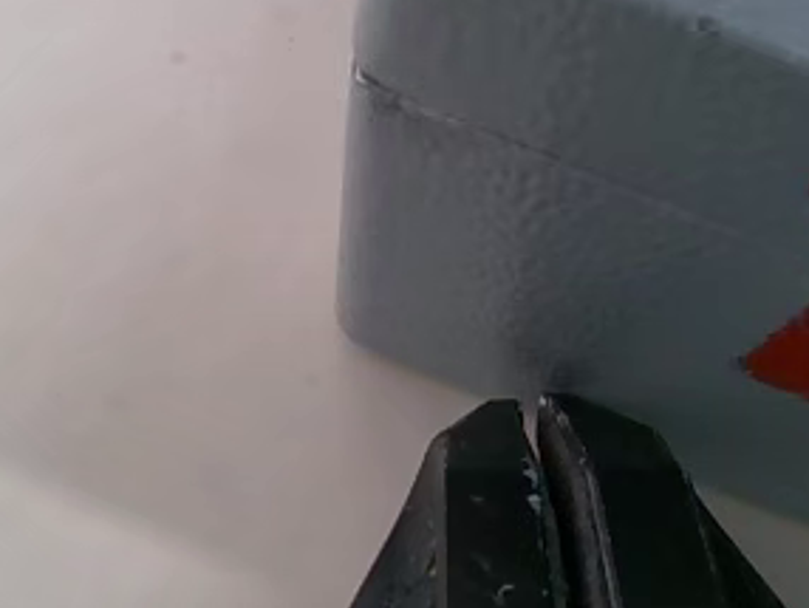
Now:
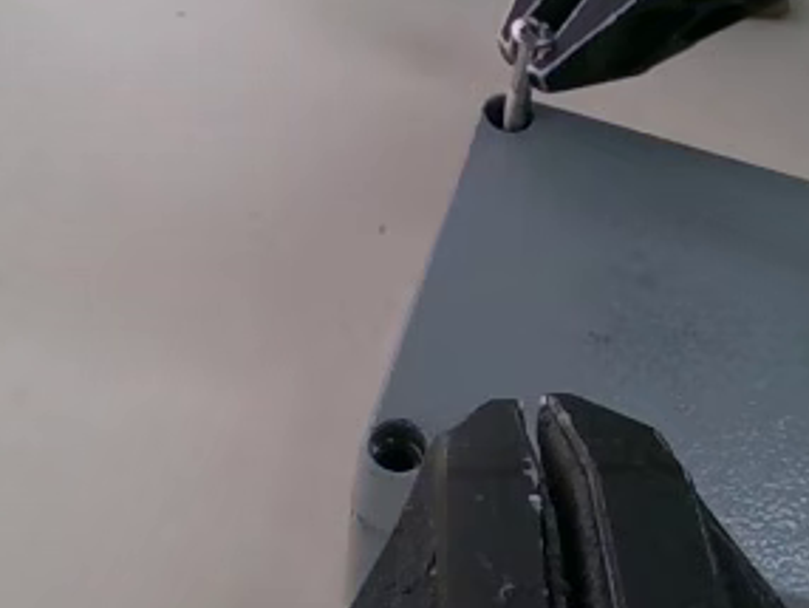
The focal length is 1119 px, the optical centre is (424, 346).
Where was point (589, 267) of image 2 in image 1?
out of view
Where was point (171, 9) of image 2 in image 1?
out of view
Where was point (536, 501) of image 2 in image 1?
on the gripper
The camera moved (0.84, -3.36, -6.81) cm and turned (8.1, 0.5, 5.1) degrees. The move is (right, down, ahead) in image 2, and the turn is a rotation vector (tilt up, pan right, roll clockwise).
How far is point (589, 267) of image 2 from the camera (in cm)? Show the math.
Match in image 1: out of view, so can't triangulate
Estimated depth ≈ 15.7 cm
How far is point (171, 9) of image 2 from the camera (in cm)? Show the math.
Match in image 1: out of view, so can't triangulate
Estimated depth ≈ 26.2 cm
